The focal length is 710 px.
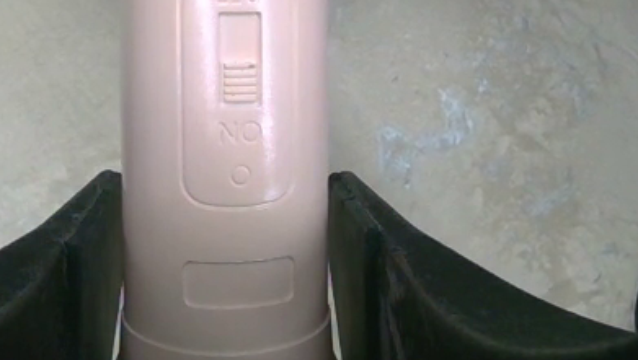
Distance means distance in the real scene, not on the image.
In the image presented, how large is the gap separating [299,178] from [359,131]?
0.26 m

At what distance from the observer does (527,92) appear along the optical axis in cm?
40.0

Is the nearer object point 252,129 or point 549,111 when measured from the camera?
point 252,129

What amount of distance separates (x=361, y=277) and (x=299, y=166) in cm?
1.9

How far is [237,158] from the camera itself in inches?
4.20

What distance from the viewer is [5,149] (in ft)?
1.02

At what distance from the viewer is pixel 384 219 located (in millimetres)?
117

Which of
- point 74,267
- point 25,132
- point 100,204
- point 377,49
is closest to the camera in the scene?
point 74,267

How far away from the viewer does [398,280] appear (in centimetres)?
9.1

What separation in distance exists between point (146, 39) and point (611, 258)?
0.40 m

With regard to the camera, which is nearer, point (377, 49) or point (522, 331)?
point (522, 331)

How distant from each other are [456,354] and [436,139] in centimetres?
32.7

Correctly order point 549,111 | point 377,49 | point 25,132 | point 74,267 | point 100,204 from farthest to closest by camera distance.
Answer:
point 549,111, point 377,49, point 25,132, point 100,204, point 74,267

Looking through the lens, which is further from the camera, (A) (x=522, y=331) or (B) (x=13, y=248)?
(B) (x=13, y=248)

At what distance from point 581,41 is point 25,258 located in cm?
37.1

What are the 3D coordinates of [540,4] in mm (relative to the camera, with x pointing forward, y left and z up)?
(390, -118, 95)

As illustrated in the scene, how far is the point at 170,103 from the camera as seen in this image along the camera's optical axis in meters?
0.10

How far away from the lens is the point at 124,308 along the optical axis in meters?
0.12

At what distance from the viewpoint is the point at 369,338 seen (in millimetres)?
106

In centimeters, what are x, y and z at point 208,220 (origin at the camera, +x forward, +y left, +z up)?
(10.8, 1.7, -0.6)

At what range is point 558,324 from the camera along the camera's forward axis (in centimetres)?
7.4

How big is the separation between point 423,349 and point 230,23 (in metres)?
0.05

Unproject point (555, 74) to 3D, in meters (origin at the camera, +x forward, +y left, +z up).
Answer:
(0.403, -0.129, 0.059)
